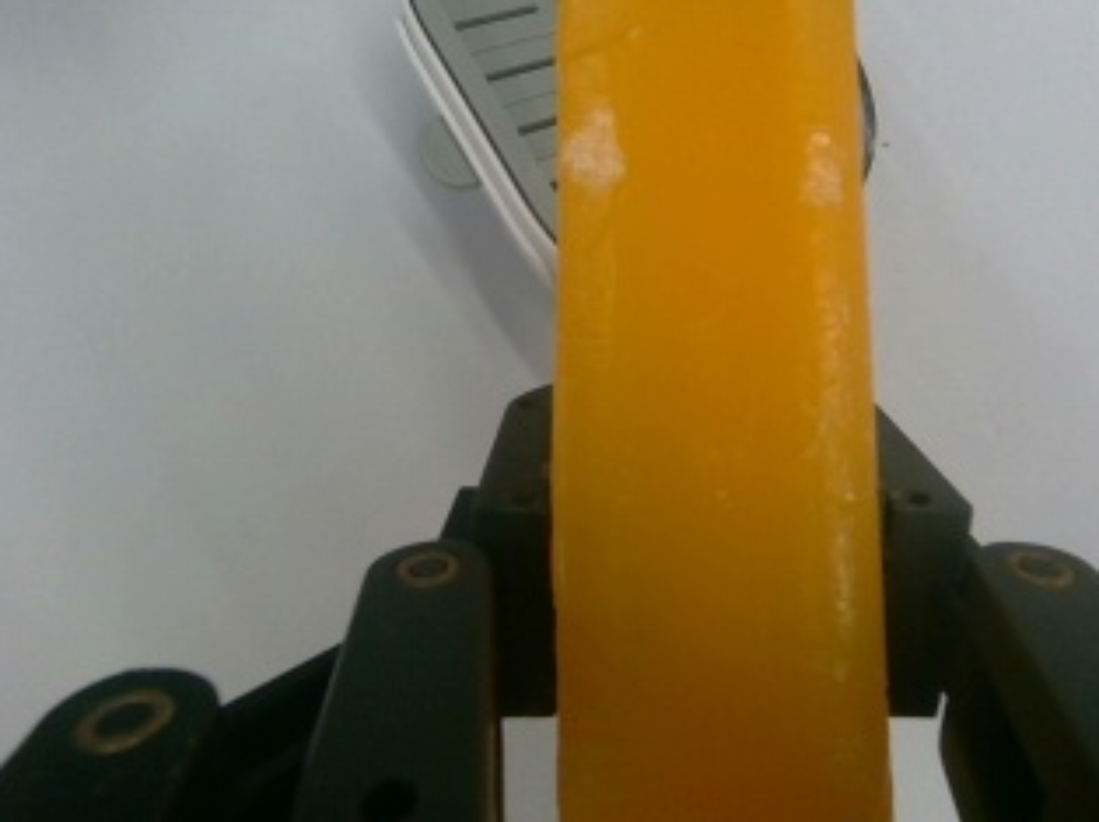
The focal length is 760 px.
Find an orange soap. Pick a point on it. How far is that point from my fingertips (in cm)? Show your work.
Where the fingertips would meet: pixel (681, 446), depth ~ 11.2 cm
Orange soap: pixel (712, 477), depth ~ 7.0 cm
Ahead = object depth - fingertip depth = 7.0 - 11.2 = -4.2 cm
Right of the fingertips ~ -0.1 cm
Down from the fingertips ~ 0.0 cm
Total distance = sqrt(ahead**2 + right**2 + down**2) = sqrt((-4.2)**2 + (-0.1)**2 + 0.0**2) = 4.2 cm
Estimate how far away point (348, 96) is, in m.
0.226
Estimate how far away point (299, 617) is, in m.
0.200
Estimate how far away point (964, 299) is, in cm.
22.3
